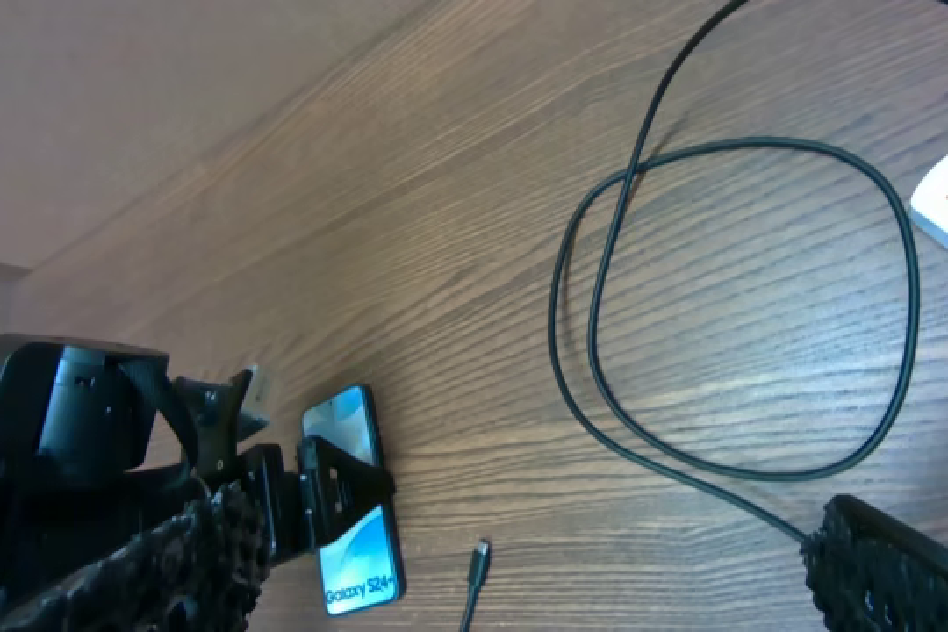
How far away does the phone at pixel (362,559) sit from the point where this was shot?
Roughly 40.0 cm.

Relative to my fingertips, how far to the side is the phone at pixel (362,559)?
13.1 cm left.

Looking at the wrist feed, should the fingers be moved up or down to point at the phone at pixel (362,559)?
Down.

